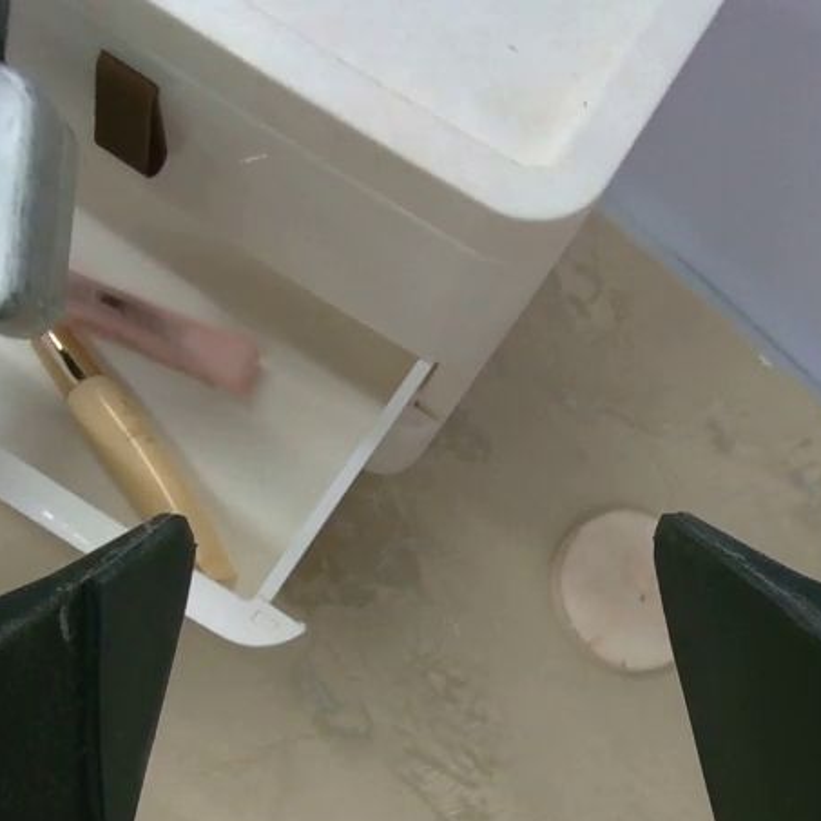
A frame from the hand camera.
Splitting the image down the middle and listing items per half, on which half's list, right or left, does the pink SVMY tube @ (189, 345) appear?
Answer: Left
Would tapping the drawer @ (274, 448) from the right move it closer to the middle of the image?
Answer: No
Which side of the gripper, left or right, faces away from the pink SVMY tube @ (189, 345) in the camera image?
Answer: Right
